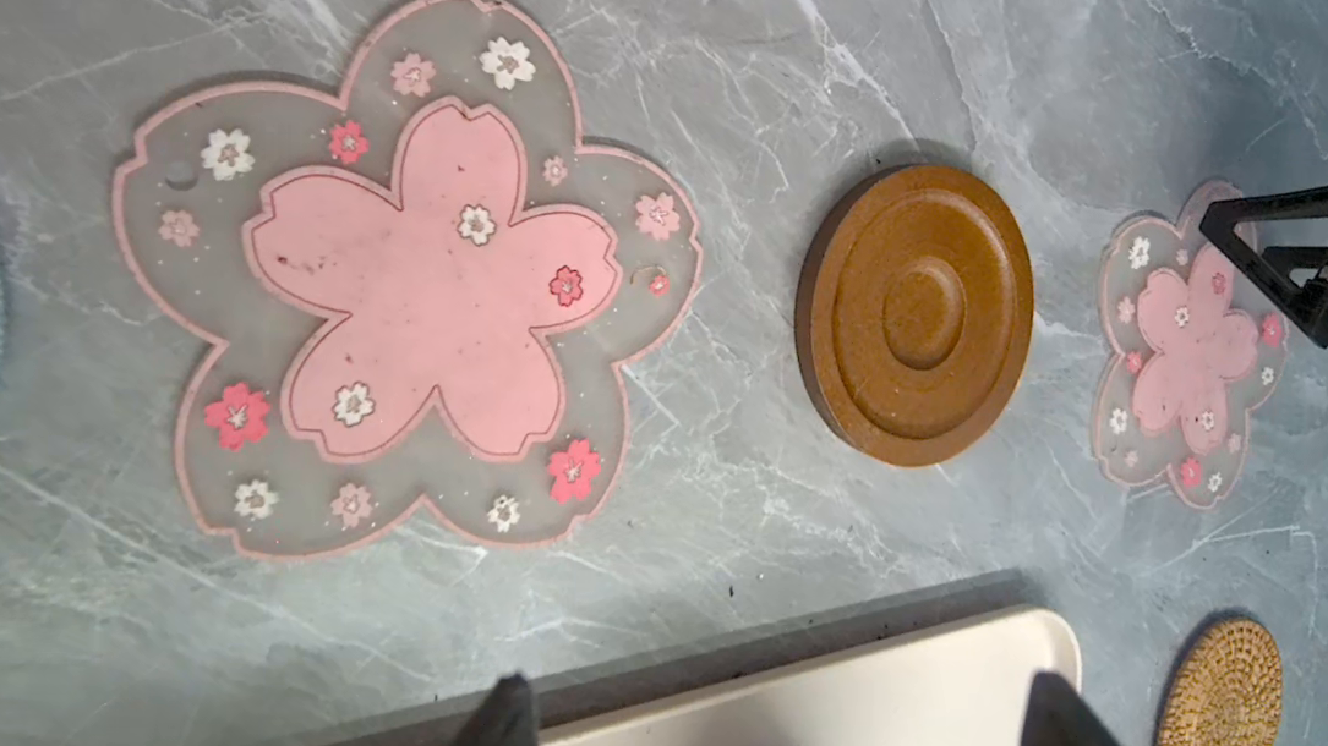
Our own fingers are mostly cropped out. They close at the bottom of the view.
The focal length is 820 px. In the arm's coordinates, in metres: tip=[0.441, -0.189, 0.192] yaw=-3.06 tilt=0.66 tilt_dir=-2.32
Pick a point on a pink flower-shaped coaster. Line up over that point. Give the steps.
Pink flower-shaped coaster: pixel (424, 265)
Spot straight below the gripper: (479, 419)
Gap right in the picture ≈ -0.016 m
Gap up in the picture ≈ 0.043 m
Picture right, in the arm's axes = (cos(yaw), sin(yaw)) = (cos(-3.06), sin(-3.06)) = (-0.997, -0.082)
Picture up, in the arm's axes = (-sin(yaw), cos(yaw)) = (0.082, -0.997)
Move = gap right * picture right + gap up * picture up = -0.016 * (-0.997, -0.082) + 0.043 * (0.082, -0.997) = (0.019, -0.042) m
Goal = tip + move = (0.441, -0.189) + (0.019, -0.042) = (0.460, -0.231) m
Length of the move = sqrt(0.019^2 + (-0.042)^2) = 0.046 m
Lined up to begin with (within 0.02 m)? 0.046 >= 0.02, so no
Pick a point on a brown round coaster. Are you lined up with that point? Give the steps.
Brown round coaster: pixel (913, 291)
Spot straight below the gripper: (479, 419)
Gap right in the picture ≈ 0.159 m
Gap up in the picture ≈ 0.029 m
Picture right, in the arm's axes = (cos(yaw), sin(yaw)) = (cos(-3.06), sin(-3.06)) = (-0.997, -0.082)
Picture up, in the arm's axes = (-sin(yaw), cos(yaw)) = (0.082, -0.997)
Move = gap right * picture right + gap up * picture up = 0.159 * (-0.997, -0.082) + 0.029 * (0.082, -0.997) = (-0.156, -0.042) m
Goal = tip + move = (0.441, -0.189) + (-0.156, -0.042) = (0.285, -0.231) m
Length of the move = sqrt((-0.156)^2 + (-0.042)^2) = 0.162 m
Lined up (within 0.02 m)? 0.162 >= 0.02, so no
